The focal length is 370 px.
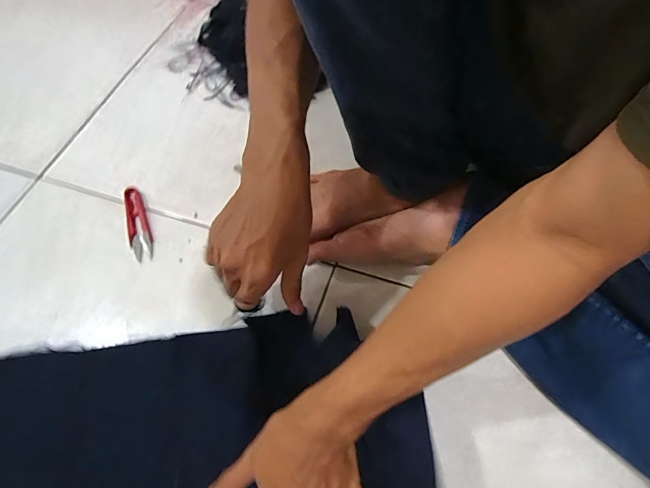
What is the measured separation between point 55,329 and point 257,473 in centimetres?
26.9

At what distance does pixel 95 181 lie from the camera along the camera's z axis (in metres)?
0.516

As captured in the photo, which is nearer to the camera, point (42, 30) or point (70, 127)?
point (70, 127)

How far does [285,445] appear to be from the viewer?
313 millimetres

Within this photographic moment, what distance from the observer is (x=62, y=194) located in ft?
1.658

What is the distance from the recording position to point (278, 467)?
31.7 centimetres

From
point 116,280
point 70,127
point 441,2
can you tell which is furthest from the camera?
point 70,127

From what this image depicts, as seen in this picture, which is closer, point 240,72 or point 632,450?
point 632,450

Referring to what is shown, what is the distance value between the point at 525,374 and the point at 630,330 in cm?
10.8

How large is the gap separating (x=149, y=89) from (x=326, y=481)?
0.567 meters

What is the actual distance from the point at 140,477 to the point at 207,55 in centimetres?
55.8

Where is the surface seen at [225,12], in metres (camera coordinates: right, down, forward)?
(-0.155, -0.370, 0.620)

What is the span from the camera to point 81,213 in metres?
0.494

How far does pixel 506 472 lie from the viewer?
0.341m

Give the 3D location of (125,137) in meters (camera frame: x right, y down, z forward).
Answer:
(-0.270, -0.145, 0.547)

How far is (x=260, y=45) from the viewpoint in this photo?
1.127 feet

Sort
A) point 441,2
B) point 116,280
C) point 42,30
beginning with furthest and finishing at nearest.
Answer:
point 42,30 > point 116,280 > point 441,2

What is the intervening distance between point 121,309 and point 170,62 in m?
0.386

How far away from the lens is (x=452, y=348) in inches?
9.71

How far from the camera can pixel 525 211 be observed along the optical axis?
8.65 inches

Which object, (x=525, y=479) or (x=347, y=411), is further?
(x=525, y=479)

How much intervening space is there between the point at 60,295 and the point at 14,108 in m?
0.325

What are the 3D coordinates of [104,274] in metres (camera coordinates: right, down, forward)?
(-0.249, 0.036, 0.459)
